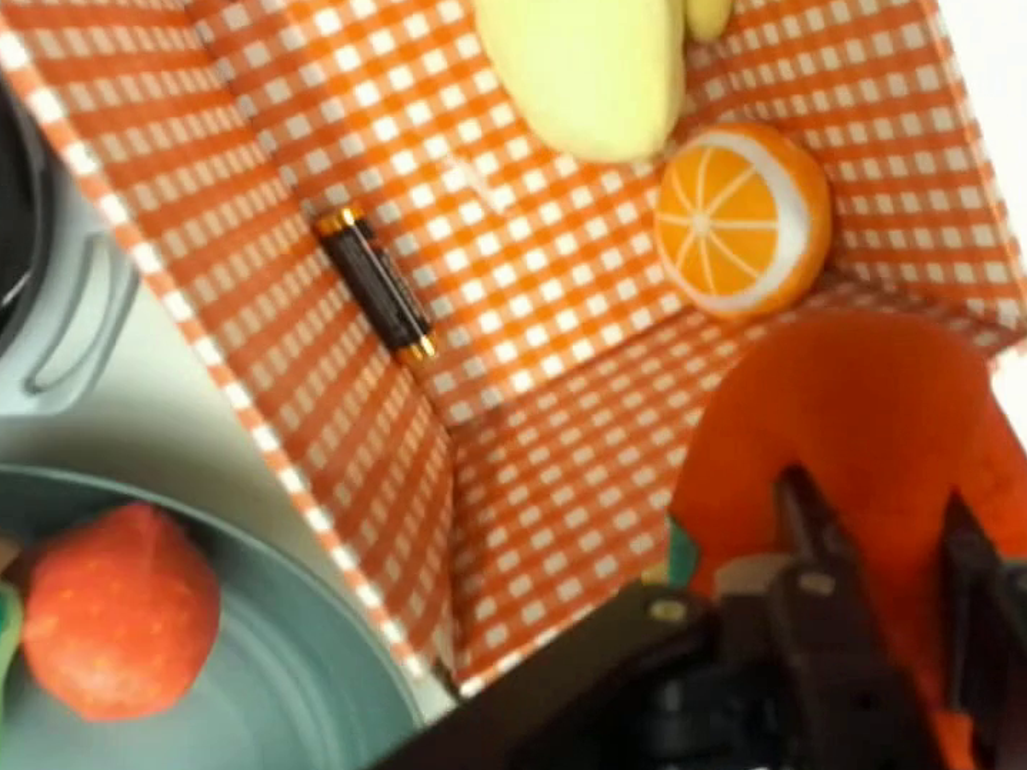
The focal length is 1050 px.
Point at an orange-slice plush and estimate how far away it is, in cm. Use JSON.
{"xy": [743, 193], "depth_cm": 29.8}
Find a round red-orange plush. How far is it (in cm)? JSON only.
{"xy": [122, 600], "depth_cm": 26.9}
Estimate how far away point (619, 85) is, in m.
0.282
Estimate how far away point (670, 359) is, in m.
0.323
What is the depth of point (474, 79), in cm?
30.3
